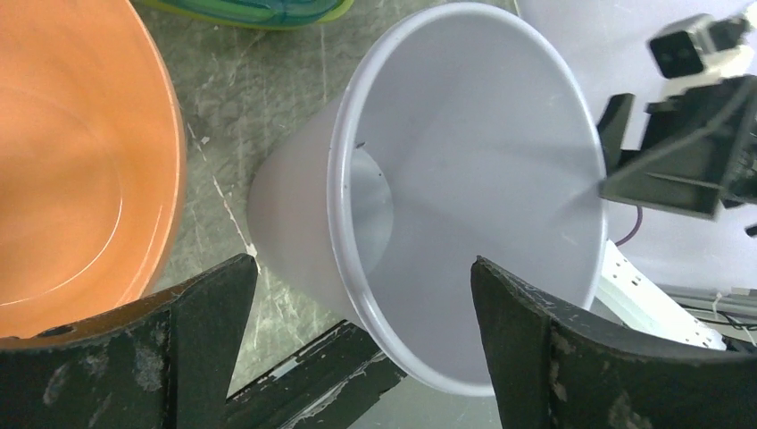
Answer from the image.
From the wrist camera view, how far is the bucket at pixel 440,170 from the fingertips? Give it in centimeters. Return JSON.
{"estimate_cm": 28.6}
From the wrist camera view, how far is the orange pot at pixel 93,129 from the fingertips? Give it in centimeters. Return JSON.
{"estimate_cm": 33.6}
